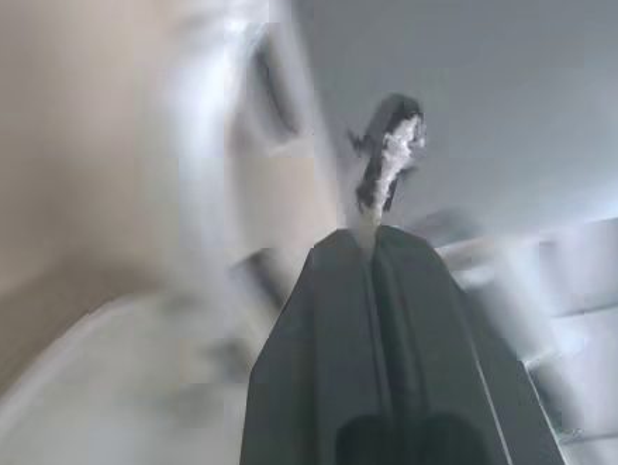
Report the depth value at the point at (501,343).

6.6 cm.

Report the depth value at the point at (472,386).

6.0 cm.

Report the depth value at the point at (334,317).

6.8 cm.

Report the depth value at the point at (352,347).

6.4 cm.

